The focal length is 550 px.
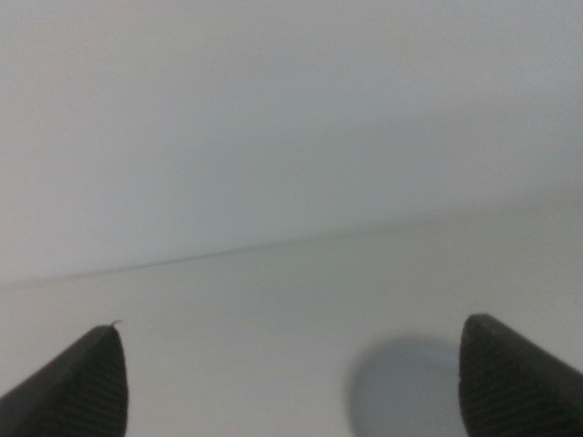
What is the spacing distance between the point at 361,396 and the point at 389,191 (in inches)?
11.85

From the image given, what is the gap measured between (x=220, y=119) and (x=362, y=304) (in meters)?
0.280

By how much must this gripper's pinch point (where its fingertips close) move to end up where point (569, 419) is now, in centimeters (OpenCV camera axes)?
(3.8, -0.1, -4.0)

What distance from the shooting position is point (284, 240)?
2.502ft

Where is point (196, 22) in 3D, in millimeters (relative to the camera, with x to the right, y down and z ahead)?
(-94, -193, 542)

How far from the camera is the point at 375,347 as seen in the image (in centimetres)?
62.1

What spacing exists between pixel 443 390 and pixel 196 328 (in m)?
0.283

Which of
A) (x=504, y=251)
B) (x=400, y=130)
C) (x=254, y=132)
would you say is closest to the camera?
(x=254, y=132)

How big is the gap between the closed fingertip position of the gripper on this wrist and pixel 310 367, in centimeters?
50.3

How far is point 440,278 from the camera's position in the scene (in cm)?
71.6

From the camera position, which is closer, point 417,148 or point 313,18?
point 313,18

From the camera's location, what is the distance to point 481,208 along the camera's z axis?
83.4 centimetres

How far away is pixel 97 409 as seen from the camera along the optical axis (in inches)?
3.94

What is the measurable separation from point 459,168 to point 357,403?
37.4cm

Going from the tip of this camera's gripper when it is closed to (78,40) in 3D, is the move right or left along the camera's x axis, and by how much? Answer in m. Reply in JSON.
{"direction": "left", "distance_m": 0.204}

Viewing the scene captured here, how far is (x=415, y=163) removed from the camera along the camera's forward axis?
2.449 ft

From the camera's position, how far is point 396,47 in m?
0.625

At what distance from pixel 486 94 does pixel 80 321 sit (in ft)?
1.872

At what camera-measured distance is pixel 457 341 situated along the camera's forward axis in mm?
635

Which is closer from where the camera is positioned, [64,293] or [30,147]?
[30,147]

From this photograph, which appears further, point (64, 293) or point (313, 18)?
point (64, 293)

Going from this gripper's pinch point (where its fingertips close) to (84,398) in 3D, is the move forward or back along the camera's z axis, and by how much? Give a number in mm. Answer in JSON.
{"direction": "back", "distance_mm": 24}

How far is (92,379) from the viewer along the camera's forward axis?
98mm

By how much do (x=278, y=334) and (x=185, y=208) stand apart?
0.195m

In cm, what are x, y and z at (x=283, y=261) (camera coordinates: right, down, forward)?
(-1.1, 5.8, 73.2)

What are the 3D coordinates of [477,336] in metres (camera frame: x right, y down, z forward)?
(0.036, 0.023, 0.108)

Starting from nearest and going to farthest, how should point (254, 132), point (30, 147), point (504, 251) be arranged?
point (30, 147), point (254, 132), point (504, 251)
